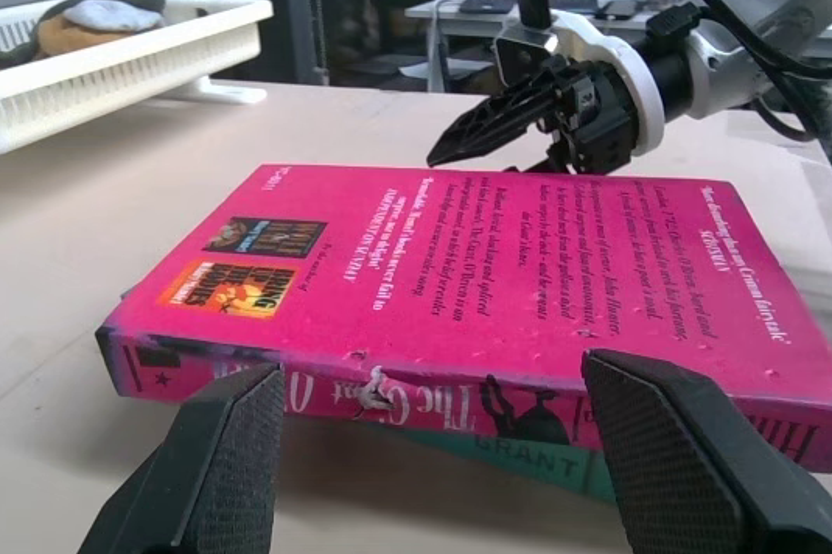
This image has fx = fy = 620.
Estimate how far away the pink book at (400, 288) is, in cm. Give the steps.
Real span ~ 23.8 cm
Opposite edges: (160, 264), (820, 331)
Span in the image = sqrt((820 - 160)**2 + (331 - 264)**2) = 663 px
Depth = focal length * real span / span in the image = 620 * 23.8 / 663 = 22.3 cm
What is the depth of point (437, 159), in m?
0.32
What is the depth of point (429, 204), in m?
0.28
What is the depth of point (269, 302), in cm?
22.3
